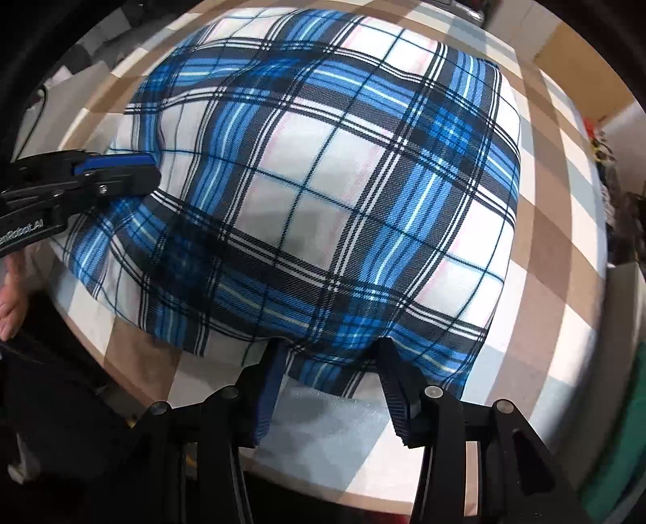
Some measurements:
The picture puts the spot at x=418, y=258 at a depth of 10.1 cm.
The spot at x=238, y=113 appears at a camera distance of 8.3 cm.
Seen from the camera, the spot at x=188, y=290 lies at a depth of 10.4 cm.
The distance between the camera and the spot at x=353, y=470 comes out to 12.3 cm.
The distance between the lens and the spot at x=146, y=231 is 10.0 cm.
From the viewpoint of this photo, the spot at x=502, y=348 is 13.5 cm away.
